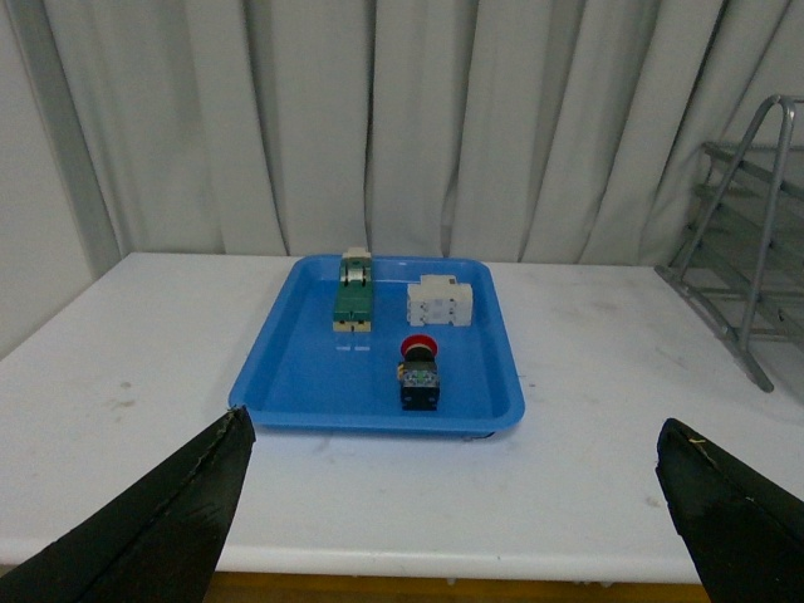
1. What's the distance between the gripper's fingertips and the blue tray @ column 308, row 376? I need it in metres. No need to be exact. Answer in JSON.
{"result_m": 0.43}
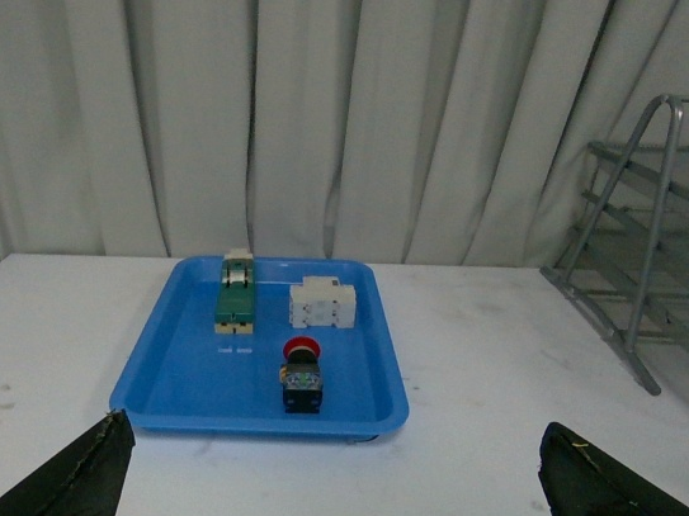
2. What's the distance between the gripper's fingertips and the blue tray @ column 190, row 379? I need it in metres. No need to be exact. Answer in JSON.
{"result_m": 0.43}
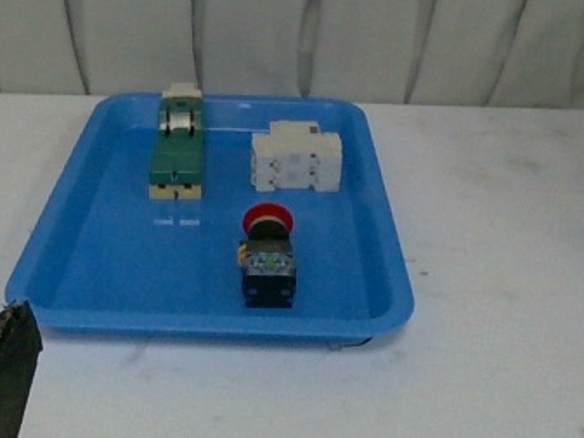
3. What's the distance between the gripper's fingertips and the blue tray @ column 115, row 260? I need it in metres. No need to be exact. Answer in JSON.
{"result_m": 0.43}
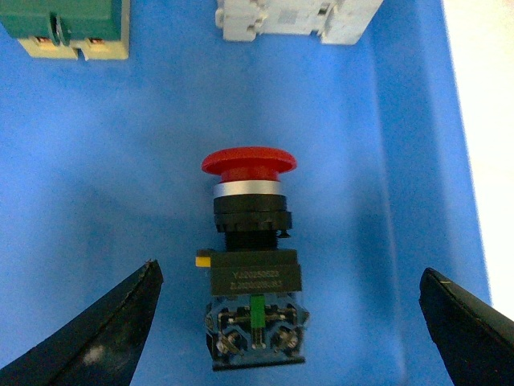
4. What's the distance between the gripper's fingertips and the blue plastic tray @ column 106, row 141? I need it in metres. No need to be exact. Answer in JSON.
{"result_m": 0.10}
